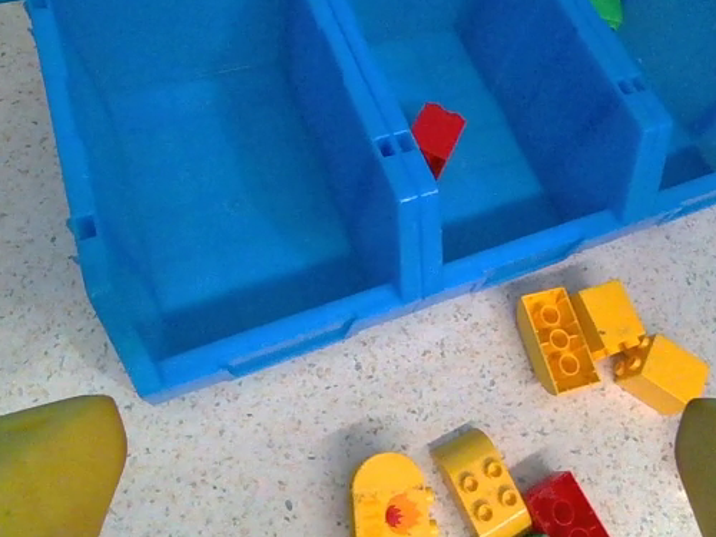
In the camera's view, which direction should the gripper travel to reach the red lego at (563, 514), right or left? right
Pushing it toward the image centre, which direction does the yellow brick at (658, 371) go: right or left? left
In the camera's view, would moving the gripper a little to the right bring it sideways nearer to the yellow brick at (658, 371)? yes
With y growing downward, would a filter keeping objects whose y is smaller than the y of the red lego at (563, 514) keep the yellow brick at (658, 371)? yes
